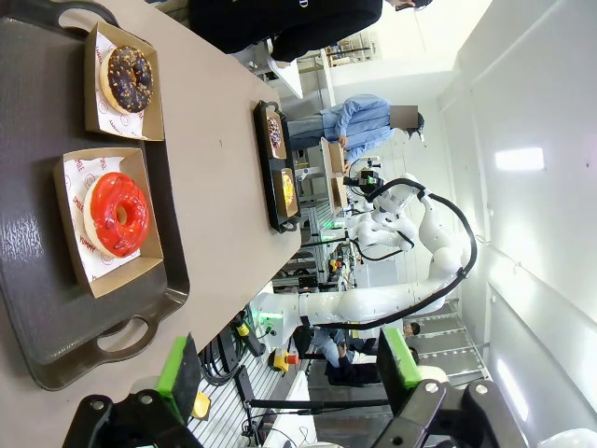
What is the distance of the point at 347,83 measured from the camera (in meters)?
4.173

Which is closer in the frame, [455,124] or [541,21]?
[541,21]

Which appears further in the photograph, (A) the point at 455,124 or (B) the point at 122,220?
(A) the point at 455,124

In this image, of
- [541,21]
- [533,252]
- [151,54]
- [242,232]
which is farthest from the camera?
[533,252]

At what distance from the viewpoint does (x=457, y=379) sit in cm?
373.9

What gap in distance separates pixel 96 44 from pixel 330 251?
2632 millimetres

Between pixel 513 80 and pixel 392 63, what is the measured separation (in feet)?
6.477

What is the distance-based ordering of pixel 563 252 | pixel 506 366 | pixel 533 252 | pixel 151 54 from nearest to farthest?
pixel 151 54, pixel 563 252, pixel 533 252, pixel 506 366

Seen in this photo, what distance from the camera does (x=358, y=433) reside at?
3.055 meters

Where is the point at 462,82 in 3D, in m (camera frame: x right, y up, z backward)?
(2.102, 1.859, -3.683)

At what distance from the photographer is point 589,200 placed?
5.280 feet

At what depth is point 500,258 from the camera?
332.7cm

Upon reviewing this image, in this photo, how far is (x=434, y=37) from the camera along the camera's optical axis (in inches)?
151.87

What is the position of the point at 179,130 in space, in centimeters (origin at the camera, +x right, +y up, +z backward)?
(-20.0, 16.7, -53.4)

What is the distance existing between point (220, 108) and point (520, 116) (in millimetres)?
2842

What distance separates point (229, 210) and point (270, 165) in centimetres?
26.7

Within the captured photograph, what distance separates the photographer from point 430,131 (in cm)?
453.3

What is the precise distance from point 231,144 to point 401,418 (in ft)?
2.393

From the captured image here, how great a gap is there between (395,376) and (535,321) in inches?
130.39

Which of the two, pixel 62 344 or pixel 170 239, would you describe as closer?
pixel 62 344

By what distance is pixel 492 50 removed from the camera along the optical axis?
8.616 feet

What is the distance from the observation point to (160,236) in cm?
45.4

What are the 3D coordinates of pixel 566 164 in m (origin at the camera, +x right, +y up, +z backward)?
(1.918, 0.452, -1.830)
